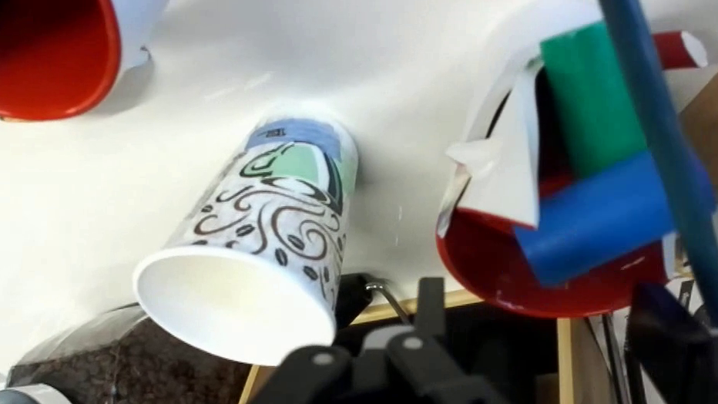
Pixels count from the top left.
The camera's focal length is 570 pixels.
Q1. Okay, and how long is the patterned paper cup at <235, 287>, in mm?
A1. 117 millimeters end to end.

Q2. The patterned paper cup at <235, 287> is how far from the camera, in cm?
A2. About 27.5 centimeters.

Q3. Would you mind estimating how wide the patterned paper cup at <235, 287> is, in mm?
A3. Around 71 millimeters across.

